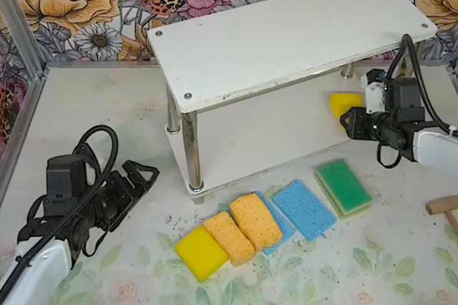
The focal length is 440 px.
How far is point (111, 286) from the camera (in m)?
0.858
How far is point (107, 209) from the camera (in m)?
0.743
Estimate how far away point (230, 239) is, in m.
0.884
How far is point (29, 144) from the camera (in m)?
1.078
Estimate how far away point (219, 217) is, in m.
0.918
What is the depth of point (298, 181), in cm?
100.7
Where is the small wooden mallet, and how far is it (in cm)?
(440, 205), 95.3 cm
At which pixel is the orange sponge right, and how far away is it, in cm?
(255, 221), 89.6 cm
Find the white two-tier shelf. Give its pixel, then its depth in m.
(251, 90), 0.726 m
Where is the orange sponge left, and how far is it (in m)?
(237, 250), 0.872 m
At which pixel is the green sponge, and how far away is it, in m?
(350, 198), 0.936 m
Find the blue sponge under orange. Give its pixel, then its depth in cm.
(285, 225), 92.2 cm
